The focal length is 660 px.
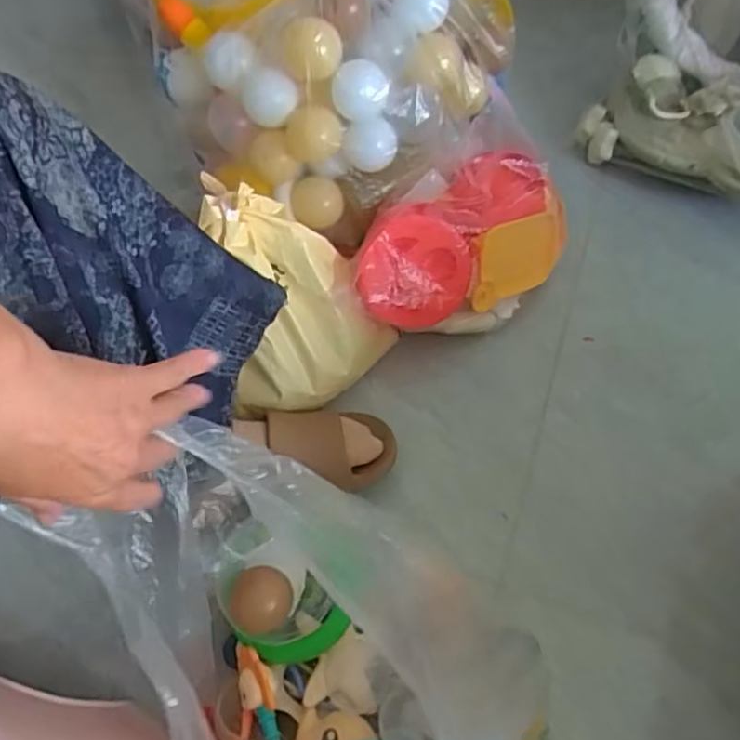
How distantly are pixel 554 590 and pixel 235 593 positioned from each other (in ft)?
1.00

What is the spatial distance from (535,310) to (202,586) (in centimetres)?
45.6

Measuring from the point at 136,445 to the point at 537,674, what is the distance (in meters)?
0.33

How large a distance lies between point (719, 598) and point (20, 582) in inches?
26.78

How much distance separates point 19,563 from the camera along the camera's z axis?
2.201 ft

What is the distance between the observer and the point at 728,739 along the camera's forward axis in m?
0.56

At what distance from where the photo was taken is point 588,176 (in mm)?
833

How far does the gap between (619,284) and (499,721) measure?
0.54m

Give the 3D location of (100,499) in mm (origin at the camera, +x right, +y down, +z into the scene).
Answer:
(-140, 68, 343)

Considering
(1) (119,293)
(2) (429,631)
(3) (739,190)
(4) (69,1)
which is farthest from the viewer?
(4) (69,1)

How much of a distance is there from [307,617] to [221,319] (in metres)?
0.27

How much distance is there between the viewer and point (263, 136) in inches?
25.46

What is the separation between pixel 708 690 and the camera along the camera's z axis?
1.933ft

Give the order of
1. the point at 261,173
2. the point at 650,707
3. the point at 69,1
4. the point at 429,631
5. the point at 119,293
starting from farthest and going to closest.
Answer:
the point at 69,1, the point at 261,173, the point at 650,707, the point at 119,293, the point at 429,631

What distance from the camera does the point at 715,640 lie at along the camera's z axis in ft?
2.00

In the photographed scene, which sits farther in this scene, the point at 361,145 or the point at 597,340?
the point at 597,340

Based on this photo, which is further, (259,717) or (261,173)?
(261,173)

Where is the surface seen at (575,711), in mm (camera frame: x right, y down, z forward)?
(181, 301, 582)

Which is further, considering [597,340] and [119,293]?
[597,340]

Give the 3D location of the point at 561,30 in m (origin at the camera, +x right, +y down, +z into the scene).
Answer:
(0.268, -0.475, 0.923)

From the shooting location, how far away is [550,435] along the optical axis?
699mm

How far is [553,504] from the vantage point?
0.67 m

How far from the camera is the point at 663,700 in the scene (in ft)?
1.93
